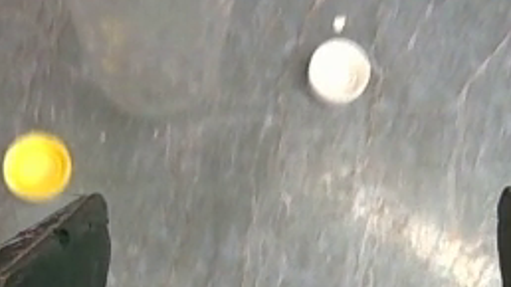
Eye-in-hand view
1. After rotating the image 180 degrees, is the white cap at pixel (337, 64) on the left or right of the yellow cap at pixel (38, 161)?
left
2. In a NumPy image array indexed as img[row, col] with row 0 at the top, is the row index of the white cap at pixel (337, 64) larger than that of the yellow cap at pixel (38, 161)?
no
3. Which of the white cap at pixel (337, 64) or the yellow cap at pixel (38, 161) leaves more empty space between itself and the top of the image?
the yellow cap
